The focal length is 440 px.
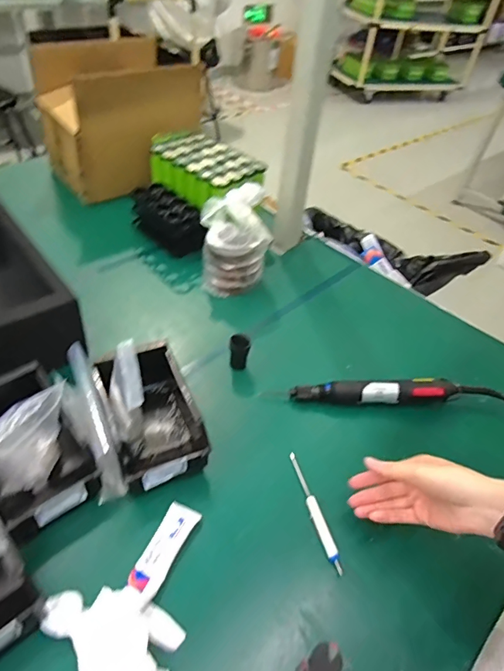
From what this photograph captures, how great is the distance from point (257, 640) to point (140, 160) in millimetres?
935

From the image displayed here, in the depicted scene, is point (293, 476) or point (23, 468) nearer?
point (23, 468)

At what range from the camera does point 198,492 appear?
1.750 feet

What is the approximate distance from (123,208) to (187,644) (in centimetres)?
81.4

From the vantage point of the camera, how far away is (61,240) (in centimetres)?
87.4

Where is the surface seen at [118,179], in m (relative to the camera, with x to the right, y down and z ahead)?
(-0.299, -0.350, 0.990)

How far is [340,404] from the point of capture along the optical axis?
2.107ft

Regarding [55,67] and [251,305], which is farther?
[55,67]

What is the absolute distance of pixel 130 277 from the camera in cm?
82.2

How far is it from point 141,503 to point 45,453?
0.124 m

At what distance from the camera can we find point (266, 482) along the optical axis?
0.551m

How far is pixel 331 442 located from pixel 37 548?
36.9cm

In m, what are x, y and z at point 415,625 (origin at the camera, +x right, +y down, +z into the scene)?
(0.165, 0.292, 0.445)

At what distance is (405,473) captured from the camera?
47.5cm

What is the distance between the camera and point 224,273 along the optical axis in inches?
30.93

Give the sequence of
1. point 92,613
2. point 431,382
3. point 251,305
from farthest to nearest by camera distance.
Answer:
1. point 251,305
2. point 431,382
3. point 92,613

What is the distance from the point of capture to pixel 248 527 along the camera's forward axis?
0.513m

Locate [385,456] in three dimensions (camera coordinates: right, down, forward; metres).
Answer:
(0.184, 0.168, 0.610)

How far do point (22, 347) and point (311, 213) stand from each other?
962 mm

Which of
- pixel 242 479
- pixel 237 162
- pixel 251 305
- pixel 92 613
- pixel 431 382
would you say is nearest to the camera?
pixel 92 613

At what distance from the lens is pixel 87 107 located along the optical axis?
0.868 meters

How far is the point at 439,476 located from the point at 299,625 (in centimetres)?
20.6

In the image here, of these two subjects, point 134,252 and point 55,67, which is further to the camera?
point 55,67
